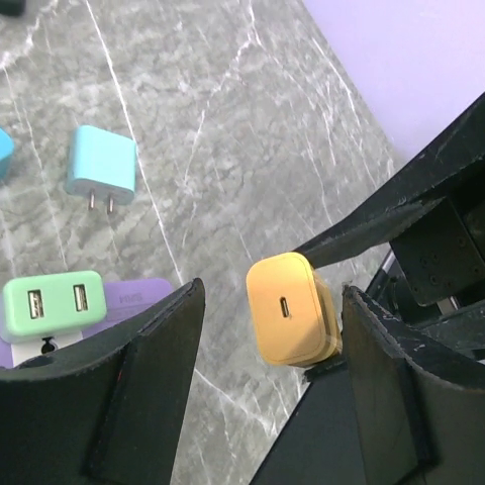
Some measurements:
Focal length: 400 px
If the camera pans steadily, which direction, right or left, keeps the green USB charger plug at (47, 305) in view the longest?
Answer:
Left
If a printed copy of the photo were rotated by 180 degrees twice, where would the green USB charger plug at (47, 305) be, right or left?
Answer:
Left
